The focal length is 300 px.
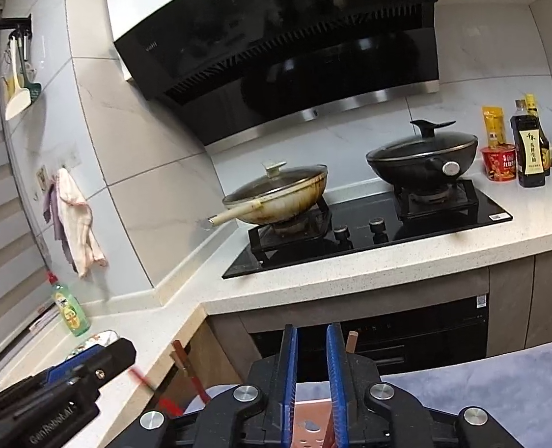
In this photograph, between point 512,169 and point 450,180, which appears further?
point 512,169

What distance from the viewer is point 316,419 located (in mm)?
246

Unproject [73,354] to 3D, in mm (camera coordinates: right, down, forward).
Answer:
(-575, 332, 648)

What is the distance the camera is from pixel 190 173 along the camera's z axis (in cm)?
107.8

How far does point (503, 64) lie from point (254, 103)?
951 mm

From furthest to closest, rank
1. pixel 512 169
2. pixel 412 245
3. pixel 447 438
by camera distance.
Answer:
pixel 512 169 → pixel 412 245 → pixel 447 438

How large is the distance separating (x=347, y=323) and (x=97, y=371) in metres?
0.611

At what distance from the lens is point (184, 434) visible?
6.2 cm

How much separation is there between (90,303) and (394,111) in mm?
1260

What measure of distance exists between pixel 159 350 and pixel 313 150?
0.861 m

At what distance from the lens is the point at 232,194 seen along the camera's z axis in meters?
0.907

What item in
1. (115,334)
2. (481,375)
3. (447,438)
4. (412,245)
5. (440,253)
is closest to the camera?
(447,438)

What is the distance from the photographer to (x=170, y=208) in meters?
0.932

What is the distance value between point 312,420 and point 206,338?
532mm

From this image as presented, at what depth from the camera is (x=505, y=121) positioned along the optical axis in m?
0.862

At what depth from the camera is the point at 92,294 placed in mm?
877

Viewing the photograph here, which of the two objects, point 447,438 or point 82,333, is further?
point 82,333

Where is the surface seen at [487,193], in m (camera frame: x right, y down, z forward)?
(0.625, -0.111, 0.748)

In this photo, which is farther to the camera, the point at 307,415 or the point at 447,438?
the point at 307,415

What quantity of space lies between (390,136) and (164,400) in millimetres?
1065

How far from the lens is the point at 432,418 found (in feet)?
0.194

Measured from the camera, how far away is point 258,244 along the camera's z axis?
2.972ft

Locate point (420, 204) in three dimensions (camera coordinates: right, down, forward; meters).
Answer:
(0.399, -0.063, 0.784)
